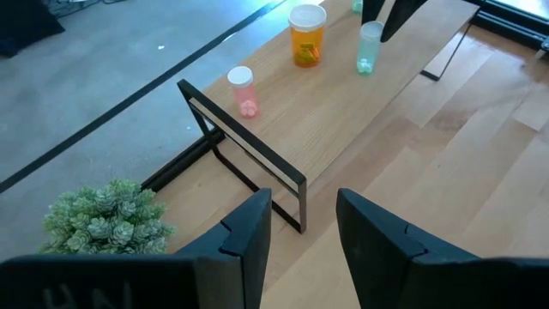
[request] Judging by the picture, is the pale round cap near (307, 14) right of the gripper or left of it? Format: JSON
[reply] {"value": "right"}
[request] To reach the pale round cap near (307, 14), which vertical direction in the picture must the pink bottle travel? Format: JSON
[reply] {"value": "up"}
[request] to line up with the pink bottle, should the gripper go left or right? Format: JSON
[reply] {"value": "left"}
